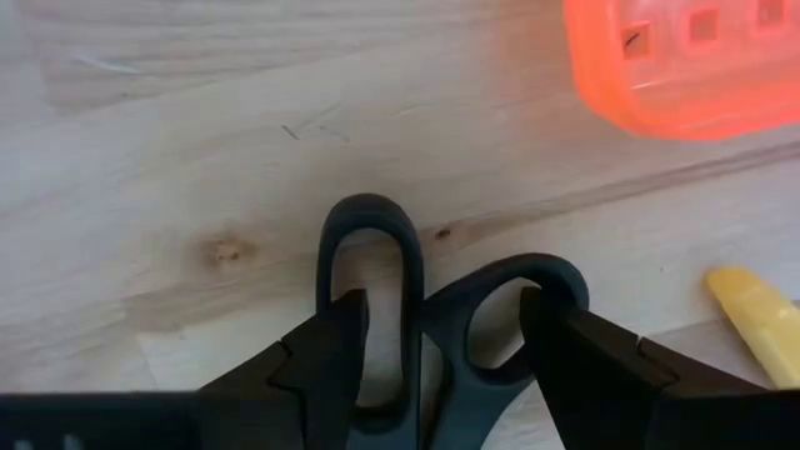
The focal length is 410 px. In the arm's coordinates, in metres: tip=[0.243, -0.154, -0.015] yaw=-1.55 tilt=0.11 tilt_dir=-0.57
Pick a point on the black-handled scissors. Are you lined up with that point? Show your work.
Black-handled scissors: at (413, 313)
Where the gripper would land: (440, 299)
Offset right in the image ≈ -0.008 m
Offset up in the image ≈ -0.002 m
Image right, in the arm's axes = (cos(yaw), sin(yaw)) = (cos(-1.55), sin(-1.55)) = (0.021, -1.000)
Image up, in the arm's axes = (-sin(yaw), cos(yaw)) = (1.000, 0.021)
Move = offset right × image right + offset up × image up = -0.008 × (0.021, -1.000) + (-0.002) × (1.000, 0.021) = (-0.002, 0.008) m
Target = tip + move = (0.243, -0.154) + (-0.002, 0.008) = (0.241, -0.146) m
Length of the move = √((-0.002)² + 0.008²) = 0.008 m
Lined up (within 0.02 m)? 0.008 < 0.02, so yes
